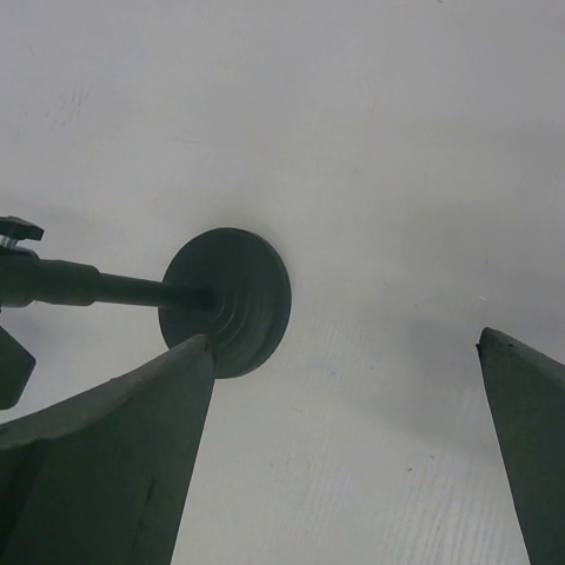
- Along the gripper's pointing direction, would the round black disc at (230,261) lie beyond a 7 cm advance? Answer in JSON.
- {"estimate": true}
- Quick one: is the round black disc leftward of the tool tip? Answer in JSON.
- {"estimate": true}
